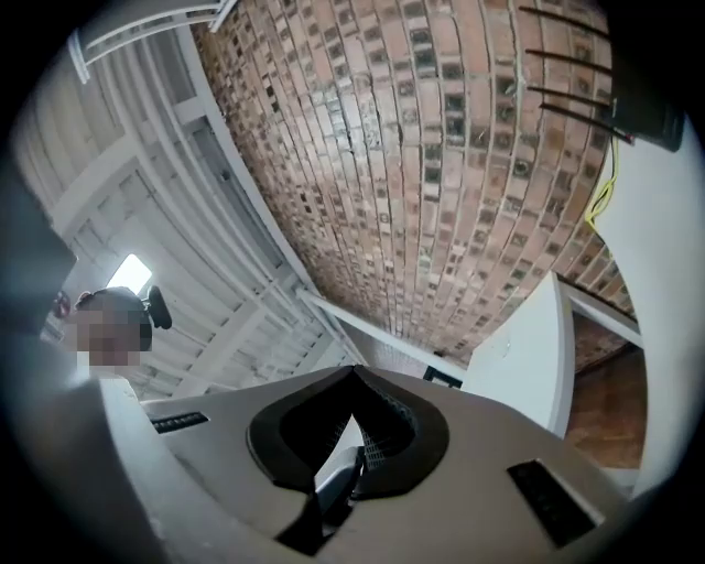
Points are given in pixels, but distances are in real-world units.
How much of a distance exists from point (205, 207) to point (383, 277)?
5.041 ft

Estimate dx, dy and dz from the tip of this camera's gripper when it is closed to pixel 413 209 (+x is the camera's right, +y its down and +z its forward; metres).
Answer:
(0.253, -0.353, 0.515)

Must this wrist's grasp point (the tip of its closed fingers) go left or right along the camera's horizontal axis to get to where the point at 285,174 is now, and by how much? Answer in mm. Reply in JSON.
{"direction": "left", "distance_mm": 400}

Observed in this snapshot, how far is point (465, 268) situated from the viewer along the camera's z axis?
66.8 centimetres

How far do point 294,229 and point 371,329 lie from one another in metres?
1.15

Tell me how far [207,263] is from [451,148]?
7.494ft

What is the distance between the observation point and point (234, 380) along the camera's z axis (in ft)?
7.12

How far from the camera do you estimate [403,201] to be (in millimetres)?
618

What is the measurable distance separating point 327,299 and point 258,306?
3.023 feet

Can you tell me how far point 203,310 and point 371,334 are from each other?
2020 millimetres

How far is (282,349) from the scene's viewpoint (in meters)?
2.95

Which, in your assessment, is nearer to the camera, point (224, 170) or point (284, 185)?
point (284, 185)

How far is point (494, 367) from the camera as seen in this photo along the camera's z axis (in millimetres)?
627

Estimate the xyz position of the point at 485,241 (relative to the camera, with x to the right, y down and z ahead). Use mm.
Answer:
(501, -159, 525)

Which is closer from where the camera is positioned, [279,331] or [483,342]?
[483,342]

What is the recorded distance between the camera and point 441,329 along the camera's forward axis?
1.17m

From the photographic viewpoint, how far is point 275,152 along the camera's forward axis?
76.0 cm

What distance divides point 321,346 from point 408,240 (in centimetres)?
356.6

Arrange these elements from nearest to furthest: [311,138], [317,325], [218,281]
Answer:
[311,138] < [218,281] < [317,325]

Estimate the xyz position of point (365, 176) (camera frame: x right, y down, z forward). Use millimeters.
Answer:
(52, -449, 629)

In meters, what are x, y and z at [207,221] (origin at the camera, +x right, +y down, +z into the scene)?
(-1.537, -0.655, 1.377)

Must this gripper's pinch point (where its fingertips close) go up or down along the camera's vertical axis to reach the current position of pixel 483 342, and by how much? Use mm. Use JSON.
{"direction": "down", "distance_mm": 351}

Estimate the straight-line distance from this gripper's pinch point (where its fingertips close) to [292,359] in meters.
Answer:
3.78

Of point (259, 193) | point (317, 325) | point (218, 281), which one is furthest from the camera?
point (317, 325)

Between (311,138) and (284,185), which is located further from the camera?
(284,185)

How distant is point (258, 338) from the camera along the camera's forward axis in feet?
7.94

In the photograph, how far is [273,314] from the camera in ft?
6.60
